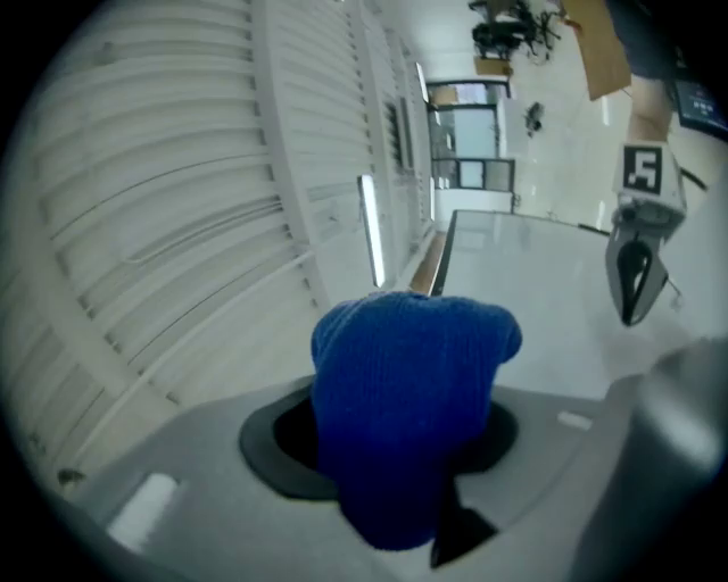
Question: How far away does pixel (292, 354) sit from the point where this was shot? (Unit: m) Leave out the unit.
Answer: 1.429

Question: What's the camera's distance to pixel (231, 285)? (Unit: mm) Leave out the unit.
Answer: 876

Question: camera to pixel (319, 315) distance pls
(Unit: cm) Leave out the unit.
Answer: 167.5

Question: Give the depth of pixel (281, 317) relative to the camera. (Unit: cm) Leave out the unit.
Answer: 127.4

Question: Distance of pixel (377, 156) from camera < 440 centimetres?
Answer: yes

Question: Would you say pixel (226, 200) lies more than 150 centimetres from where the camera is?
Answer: no

